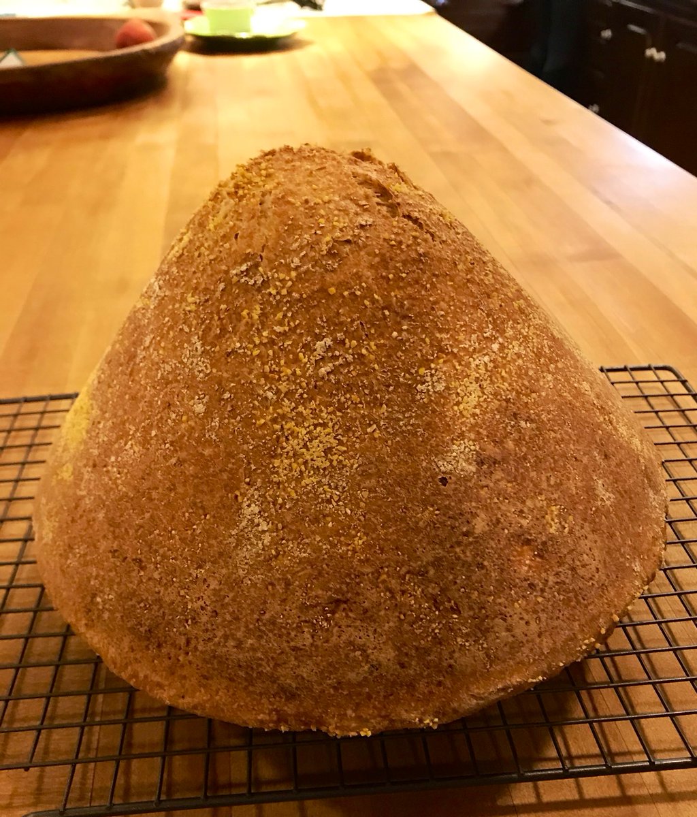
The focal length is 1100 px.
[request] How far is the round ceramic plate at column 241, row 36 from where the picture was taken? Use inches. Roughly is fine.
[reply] Approximately 73 inches.
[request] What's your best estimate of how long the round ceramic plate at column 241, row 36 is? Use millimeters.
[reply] Approximately 200 millimeters.
